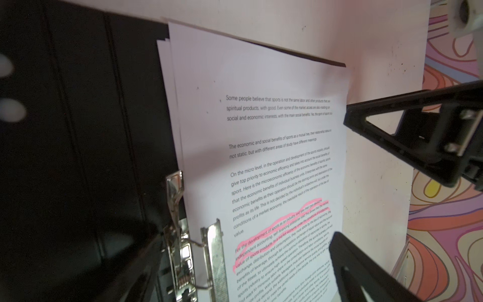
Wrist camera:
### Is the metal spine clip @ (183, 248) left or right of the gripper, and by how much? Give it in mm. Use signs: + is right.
-37

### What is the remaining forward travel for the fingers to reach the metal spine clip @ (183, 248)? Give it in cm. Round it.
1

